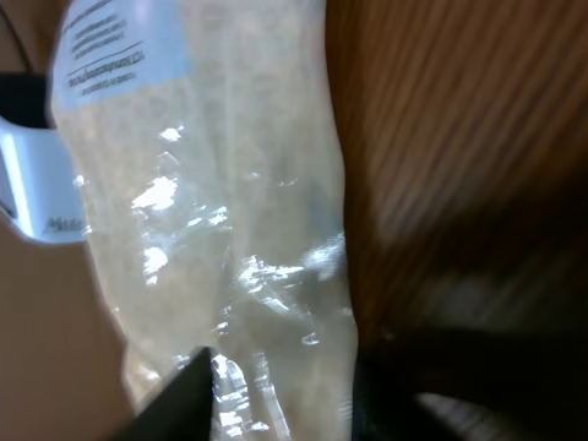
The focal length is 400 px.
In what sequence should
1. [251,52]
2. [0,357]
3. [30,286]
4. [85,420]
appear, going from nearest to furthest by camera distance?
1. [251,52]
2. [30,286]
3. [0,357]
4. [85,420]

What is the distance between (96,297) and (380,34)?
55.7 centimetres

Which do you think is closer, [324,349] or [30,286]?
[324,349]

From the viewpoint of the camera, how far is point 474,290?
0.068 metres

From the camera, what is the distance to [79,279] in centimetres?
49.7

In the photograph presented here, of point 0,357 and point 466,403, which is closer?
point 466,403

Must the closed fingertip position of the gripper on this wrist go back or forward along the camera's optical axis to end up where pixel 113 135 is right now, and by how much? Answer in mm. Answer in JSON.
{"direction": "forward", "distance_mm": 37}

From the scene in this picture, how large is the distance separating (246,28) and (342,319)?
7.3 cm

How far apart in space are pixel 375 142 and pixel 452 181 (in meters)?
0.018

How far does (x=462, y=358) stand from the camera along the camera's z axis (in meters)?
0.073

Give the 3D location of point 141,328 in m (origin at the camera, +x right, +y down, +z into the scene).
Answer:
(-0.054, 0.039, 0.140)

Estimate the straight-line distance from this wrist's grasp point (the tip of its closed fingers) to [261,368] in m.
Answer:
0.008

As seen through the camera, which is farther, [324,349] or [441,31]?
[324,349]

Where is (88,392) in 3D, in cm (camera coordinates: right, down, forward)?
(-33.7, 28.3, 64.1)

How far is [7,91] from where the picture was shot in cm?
24.9

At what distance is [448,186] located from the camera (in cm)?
6.8

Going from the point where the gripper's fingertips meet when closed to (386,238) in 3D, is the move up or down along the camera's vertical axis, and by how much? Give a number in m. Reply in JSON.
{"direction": "up", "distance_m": 0.031}

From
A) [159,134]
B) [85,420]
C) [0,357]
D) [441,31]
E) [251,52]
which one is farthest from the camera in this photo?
[85,420]

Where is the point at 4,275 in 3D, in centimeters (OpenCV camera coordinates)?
(-32.6, 6.1, 43.6)

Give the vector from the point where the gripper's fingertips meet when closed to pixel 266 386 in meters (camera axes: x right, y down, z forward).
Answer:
(-0.004, 0.007, 0.004)

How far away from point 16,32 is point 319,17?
1.127 feet

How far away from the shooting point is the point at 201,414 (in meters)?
0.078

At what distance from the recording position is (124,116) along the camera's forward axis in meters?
0.127

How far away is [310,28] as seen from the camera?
85mm

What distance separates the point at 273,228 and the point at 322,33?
0.045 meters

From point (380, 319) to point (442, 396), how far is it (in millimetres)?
19

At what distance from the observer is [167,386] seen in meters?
0.070
